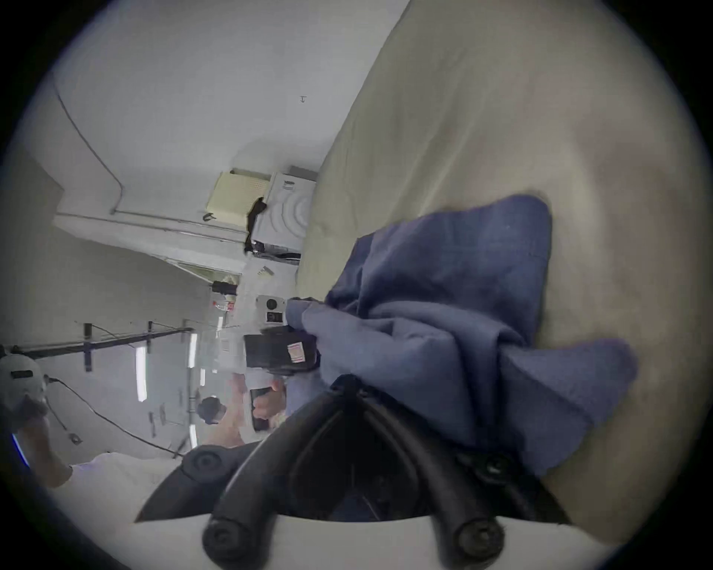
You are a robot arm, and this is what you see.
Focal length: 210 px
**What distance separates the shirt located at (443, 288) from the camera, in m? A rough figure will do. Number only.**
0.1

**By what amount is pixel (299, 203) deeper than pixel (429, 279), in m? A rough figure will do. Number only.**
1.2

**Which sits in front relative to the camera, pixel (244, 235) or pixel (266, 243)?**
pixel (266, 243)

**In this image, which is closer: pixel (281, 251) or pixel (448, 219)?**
pixel (448, 219)

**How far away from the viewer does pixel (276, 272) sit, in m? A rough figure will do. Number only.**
1.2

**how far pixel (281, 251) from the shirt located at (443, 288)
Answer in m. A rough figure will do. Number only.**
1.3

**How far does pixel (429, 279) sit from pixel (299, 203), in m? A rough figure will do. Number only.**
1.4

